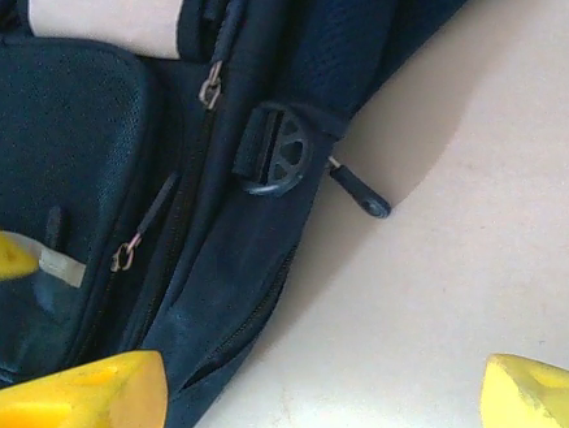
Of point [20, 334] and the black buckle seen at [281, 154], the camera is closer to the black buckle seen at [281, 154].
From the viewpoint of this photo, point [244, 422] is 25 cm away.
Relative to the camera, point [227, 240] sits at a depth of 19 cm.
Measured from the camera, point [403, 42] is 20 cm away.
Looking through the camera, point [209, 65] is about 21 cm away.
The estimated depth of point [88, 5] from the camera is 23 cm.
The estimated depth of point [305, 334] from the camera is 23 cm.
